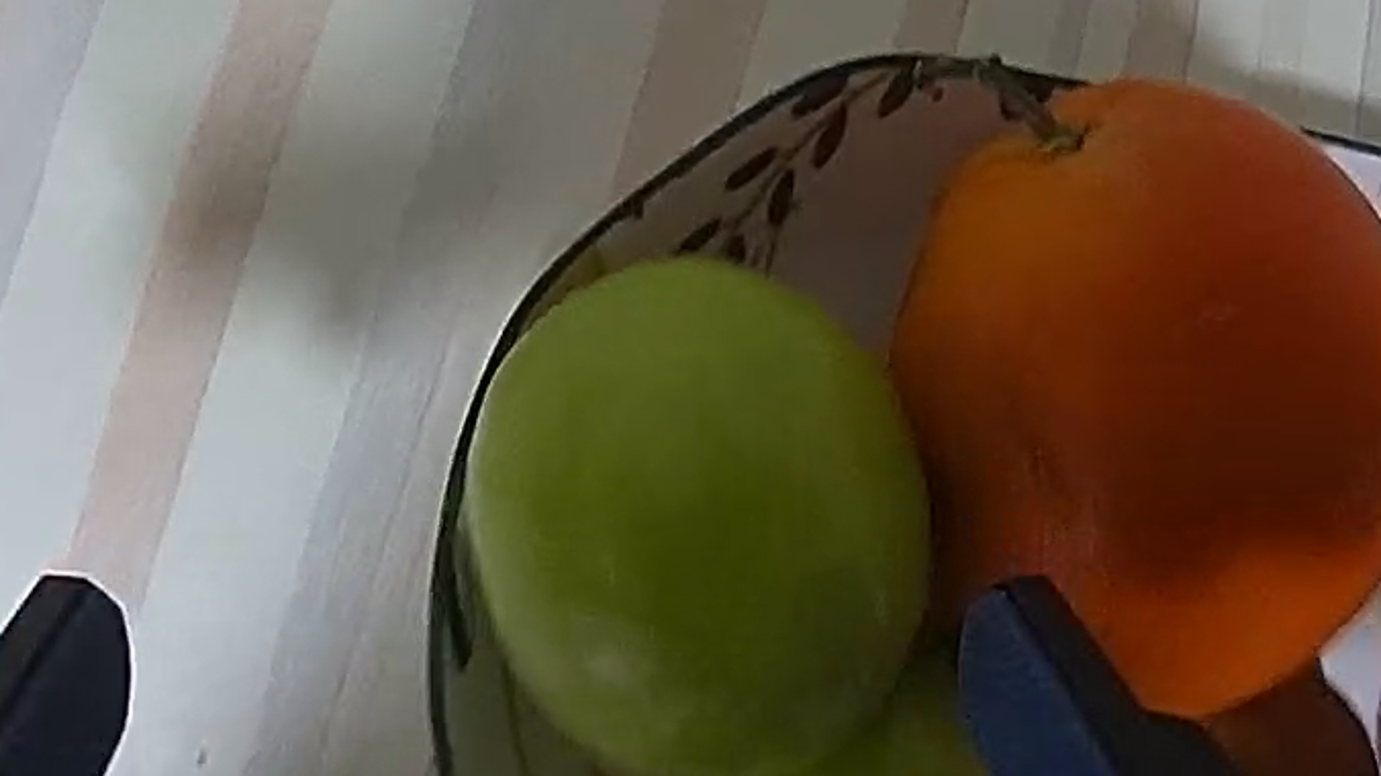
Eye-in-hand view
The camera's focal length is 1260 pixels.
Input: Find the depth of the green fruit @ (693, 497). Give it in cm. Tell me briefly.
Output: The green fruit @ (693, 497) appears at a camera distance of 12.6 centimeters.
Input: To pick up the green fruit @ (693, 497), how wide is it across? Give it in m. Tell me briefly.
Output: In reality, the green fruit @ (693, 497) is 0.050 meters wide.
